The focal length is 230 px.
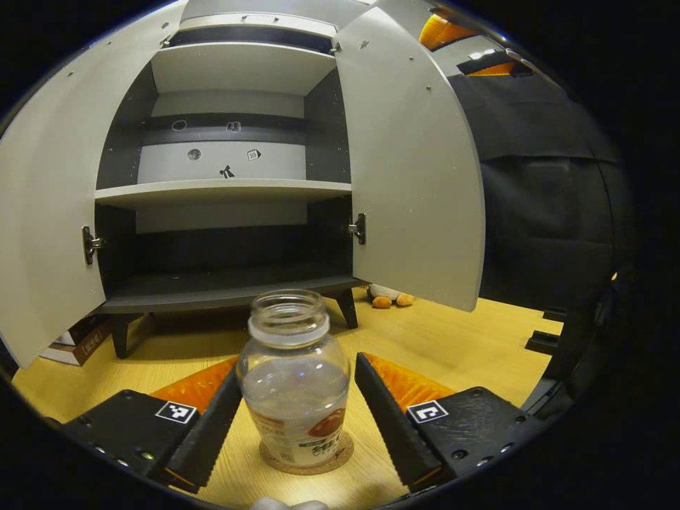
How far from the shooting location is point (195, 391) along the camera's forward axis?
0.081 meters

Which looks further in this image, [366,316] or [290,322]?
[366,316]

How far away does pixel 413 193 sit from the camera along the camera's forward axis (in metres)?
0.292

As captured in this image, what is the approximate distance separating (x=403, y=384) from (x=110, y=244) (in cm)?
48.5

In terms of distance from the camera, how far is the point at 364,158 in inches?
14.40

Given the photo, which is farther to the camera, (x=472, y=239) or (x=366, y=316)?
(x=366, y=316)

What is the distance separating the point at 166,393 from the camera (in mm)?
70

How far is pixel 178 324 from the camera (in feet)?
1.367

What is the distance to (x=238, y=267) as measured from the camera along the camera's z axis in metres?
0.515

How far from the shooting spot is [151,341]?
319 mm

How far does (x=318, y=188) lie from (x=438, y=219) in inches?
7.95

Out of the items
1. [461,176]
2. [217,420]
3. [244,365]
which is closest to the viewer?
[217,420]

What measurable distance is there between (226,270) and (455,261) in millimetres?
474

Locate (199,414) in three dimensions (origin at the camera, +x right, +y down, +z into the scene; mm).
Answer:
(-60, 85, 64)

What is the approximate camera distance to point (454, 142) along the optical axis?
0.723 ft

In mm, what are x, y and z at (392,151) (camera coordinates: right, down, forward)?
(86, -178, 310)

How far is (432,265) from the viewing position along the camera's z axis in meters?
0.281

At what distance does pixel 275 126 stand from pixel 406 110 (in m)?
0.453

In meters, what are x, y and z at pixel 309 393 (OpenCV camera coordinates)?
(-0.013, 0.081, 0.096)

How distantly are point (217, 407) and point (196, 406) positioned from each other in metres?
0.011

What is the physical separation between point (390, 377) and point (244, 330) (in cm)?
43.0

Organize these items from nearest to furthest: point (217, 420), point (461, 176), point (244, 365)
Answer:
point (217, 420) < point (244, 365) < point (461, 176)
